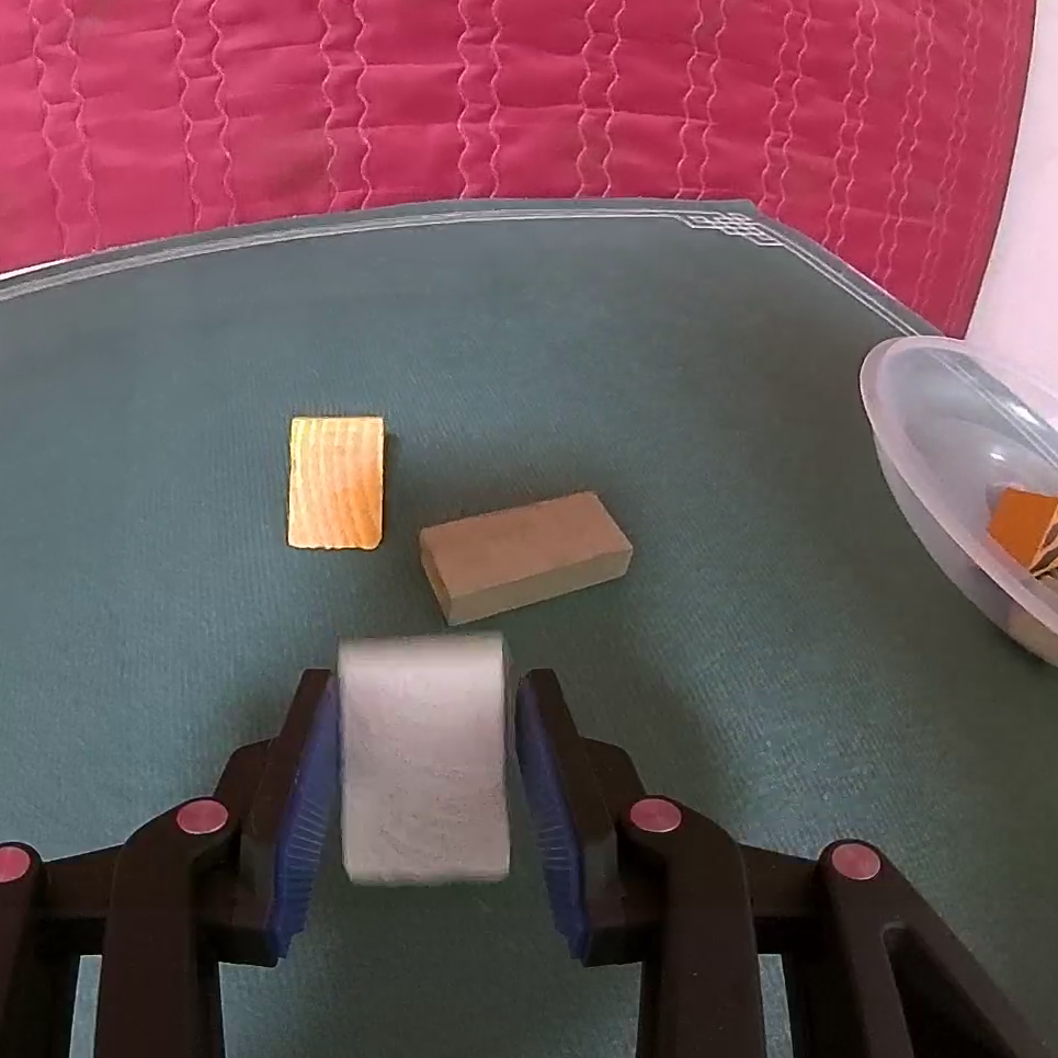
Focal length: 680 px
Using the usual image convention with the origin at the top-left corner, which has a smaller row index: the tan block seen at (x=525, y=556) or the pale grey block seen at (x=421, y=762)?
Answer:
the tan block
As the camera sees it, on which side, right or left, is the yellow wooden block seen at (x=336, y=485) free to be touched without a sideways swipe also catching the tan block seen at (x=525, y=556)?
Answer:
left
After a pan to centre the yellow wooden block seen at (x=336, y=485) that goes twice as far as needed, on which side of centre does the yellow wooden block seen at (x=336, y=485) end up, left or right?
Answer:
right
